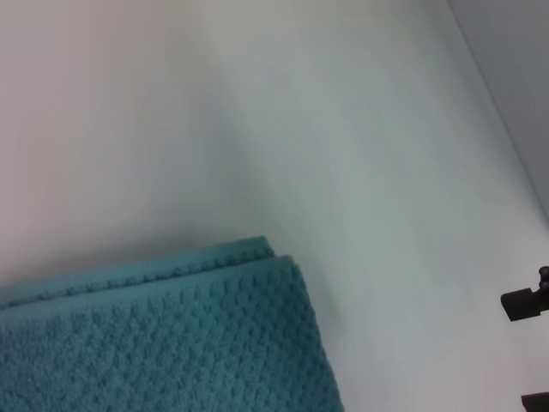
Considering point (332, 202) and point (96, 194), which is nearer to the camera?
point (96, 194)

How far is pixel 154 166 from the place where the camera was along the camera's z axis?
195mm

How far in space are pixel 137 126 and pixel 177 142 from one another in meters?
0.016

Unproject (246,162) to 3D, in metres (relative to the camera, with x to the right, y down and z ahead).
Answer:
(-0.012, -0.021, 0.220)

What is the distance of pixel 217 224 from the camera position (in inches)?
8.15

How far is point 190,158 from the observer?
205 millimetres

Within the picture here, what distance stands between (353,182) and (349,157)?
12 millimetres

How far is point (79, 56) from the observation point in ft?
0.612

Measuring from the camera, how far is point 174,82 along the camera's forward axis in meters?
0.207

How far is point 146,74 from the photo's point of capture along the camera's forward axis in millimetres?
200

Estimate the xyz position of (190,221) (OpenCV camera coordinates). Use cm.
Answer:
(-3.2, 0.4, 20.0)

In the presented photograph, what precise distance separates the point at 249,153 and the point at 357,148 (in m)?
0.066

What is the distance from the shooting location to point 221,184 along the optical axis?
0.211m

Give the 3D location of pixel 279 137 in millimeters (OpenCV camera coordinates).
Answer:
(2, -33, 233)

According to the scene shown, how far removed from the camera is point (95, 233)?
0.586ft

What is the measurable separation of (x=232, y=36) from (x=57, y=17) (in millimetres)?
73

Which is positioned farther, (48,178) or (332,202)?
(332,202)

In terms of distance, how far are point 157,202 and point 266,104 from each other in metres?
0.071

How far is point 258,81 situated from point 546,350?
0.263m

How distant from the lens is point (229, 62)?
224 mm

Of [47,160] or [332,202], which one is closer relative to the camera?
[47,160]
